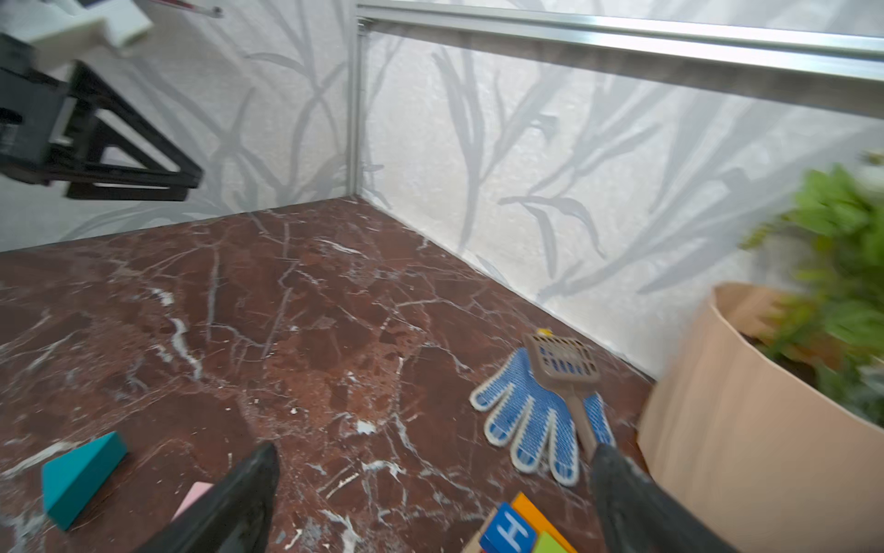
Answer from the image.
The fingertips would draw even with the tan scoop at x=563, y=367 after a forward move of 0.255 m.
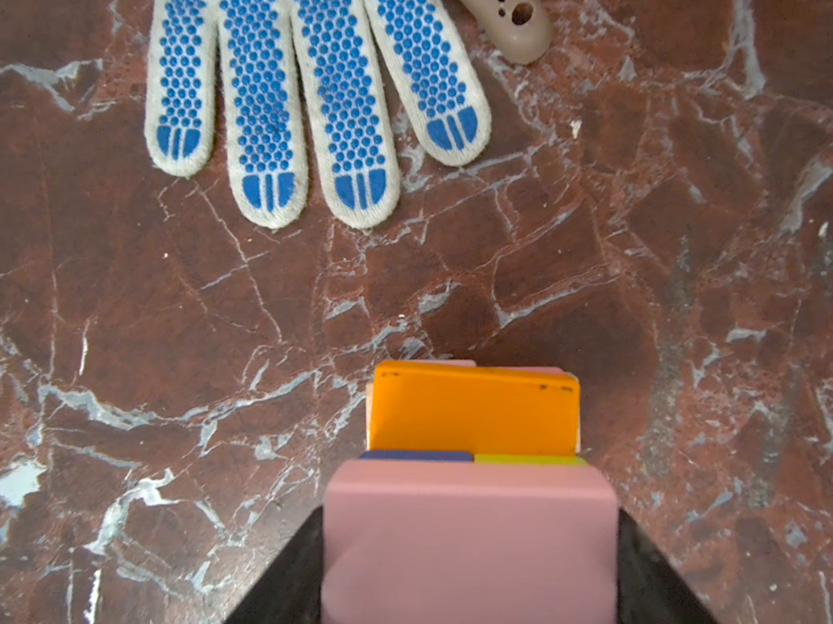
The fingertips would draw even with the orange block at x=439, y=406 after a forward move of 0.028 m.
